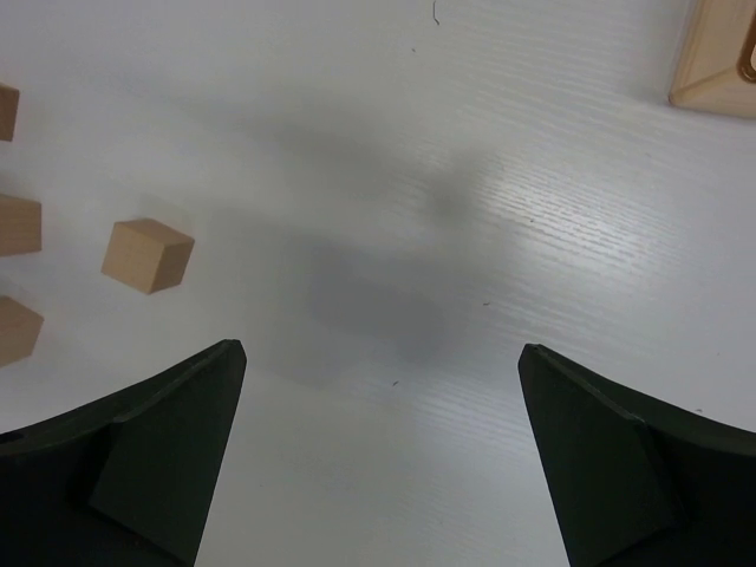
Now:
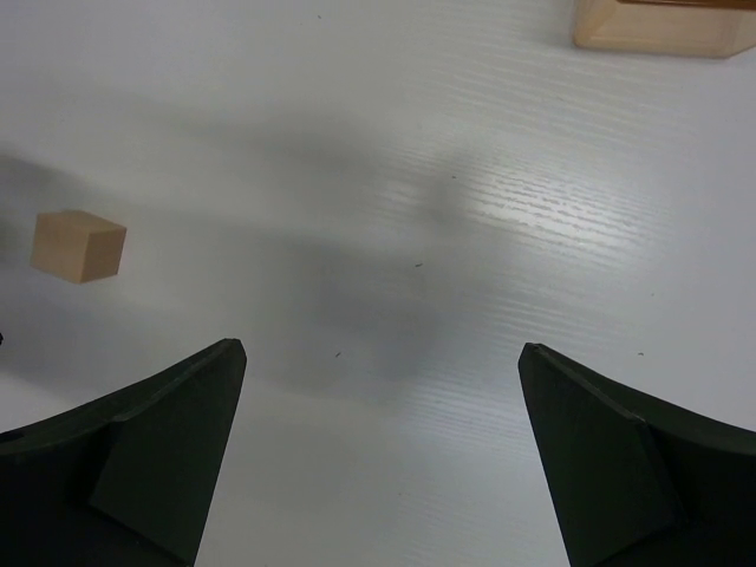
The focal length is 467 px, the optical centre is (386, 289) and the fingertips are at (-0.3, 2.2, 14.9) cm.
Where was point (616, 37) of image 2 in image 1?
[719, 102]
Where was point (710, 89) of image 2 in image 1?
out of view
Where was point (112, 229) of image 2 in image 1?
[183, 241]
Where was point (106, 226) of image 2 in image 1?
[177, 237]
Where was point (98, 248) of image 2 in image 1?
[169, 259]
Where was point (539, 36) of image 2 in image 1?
[634, 91]
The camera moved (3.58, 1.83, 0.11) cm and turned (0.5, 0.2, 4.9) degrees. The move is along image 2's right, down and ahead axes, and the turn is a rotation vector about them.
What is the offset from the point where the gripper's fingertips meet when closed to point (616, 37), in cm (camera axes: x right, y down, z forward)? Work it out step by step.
Match in image 1: (719, 102)
Lens distortion: small
Corrected for the turn = (719, 102) rotated by (-0.5, -0.2, -4.9) degrees = (698, 80)
Parallax in x = 698 − 616 = 82 px
Pixels from centre = 698 − 386 = 312 px
Depth = (focal length × move right − pixels from centre × move ahead) / parallax = (467 × 3.58 − 312 × 0.11) / 82 = (1671.86 − 34.32) / 82 = 1637.54 / 82 = 20.0 cm
Right of the camera ≈ 10.0 cm
Down from the camera ≈ -11.0 cm
Offset = (right, down, depth) − fingertips = (10.0, -11.0, 20.0) − (-0.3, 2.2, 14.9) = (10.3, -13.2, 5.1) cm
If I closed now, would that point be between the fingertips? no
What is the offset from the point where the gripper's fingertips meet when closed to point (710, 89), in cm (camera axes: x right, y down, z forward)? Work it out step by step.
Match in image 1: out of view, so can't triangulate
Estimated depth ≈ 21.2 cm
Right of the camera ≈ 14.9 cm
Down from the camera ≈ -9.2 cm
Offset = (right, down, depth) − fingertips = (14.9, -9.2, 21.2) − (-0.3, 2.2, 14.9) = (15.2, -11.4, 6.3) cm
If I closed now, would that point be between the fingertips? no
